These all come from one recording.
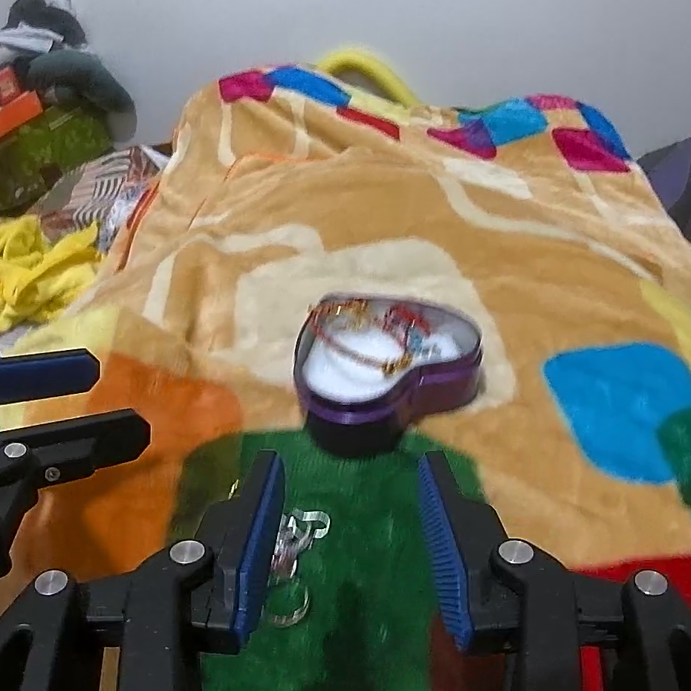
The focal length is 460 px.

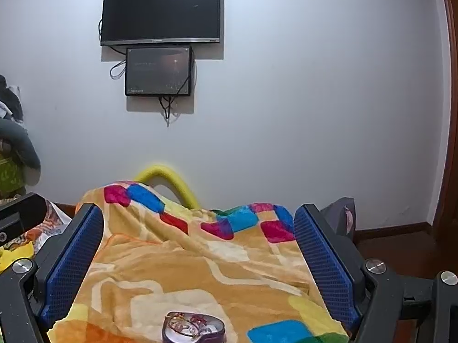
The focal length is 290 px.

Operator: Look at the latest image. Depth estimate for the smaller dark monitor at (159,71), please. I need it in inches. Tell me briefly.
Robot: That's 63.4 inches.
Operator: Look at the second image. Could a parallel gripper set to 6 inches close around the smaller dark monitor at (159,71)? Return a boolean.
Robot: false
